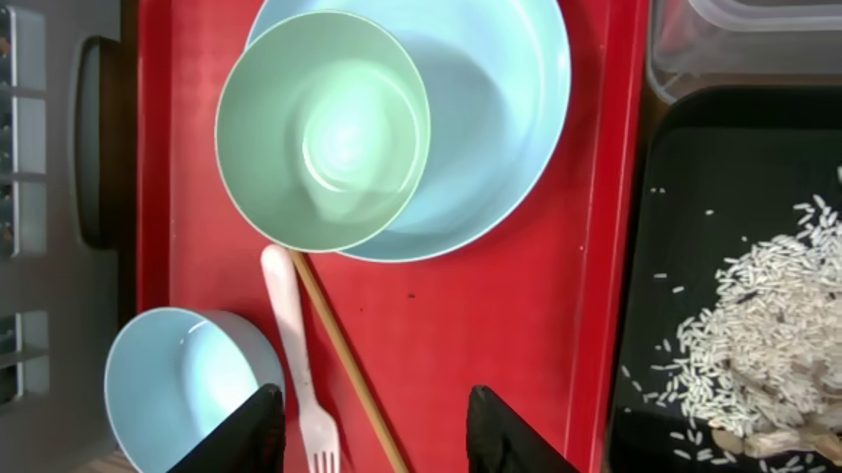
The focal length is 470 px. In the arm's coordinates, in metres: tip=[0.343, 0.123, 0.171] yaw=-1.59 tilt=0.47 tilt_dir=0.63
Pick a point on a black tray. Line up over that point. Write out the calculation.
Black tray: pixel (744, 158)
Spot straight below the gripper: (469, 280)
Offset right in the picture ≈ 0.128 m
Offset up in the picture ≈ 0.065 m
Picture right, in the arm's axes = (cos(yaw), sin(yaw)) = (cos(-1.59), sin(-1.59)) = (-0.019, -1.000)
Picture up, in the arm's axes = (-sin(yaw), cos(yaw)) = (1.000, -0.019)
Move = offset right * picture right + offset up * picture up = 0.128 * (-0.019, -1.000) + 0.065 * (1.000, -0.019) = (0.063, -0.129) m
New position = tip + move = (0.343, 0.123) + (0.063, -0.129) = (0.406, -0.006) m
Length of the move = sqrt(0.063^2 + (-0.129)^2) = 0.144 m
Already lined up (within 0.02 m)? 0.144 >= 0.02, so no
